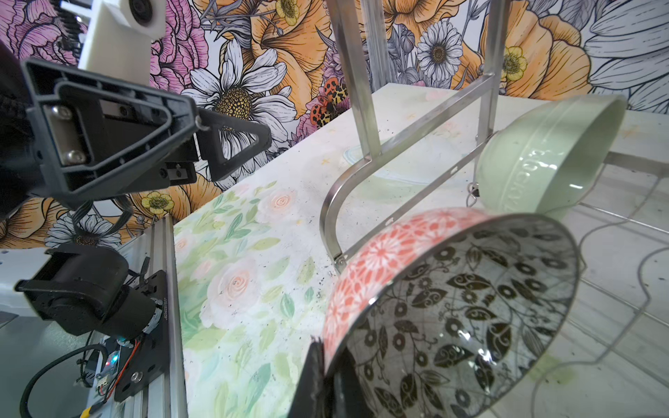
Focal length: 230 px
How far back from the lens is pixel (x=236, y=281) in cm?
=> 37.7 centimeters
Depth-wise, pixel (x=71, y=81) or pixel (x=338, y=399): which comes first?
=> Pixel (x=338, y=399)
distance from camera to pixel (x=413, y=23) in cm?
=> 58.4 centimeters
Distance of pixel (x=120, y=310) from the lens in cm?
=> 32.1 centimeters
What is the direct line distance between pixel (x=338, y=399) and pixel (x=88, y=63) in cm?
=> 23.4 centimeters
Give the depth of pixel (x=88, y=63) relative to the camera. [cm]
=> 15.5 centimeters
Please tell me the depth of pixel (x=412, y=227) as seen from the camera. [cm]
=> 8.0 centimeters
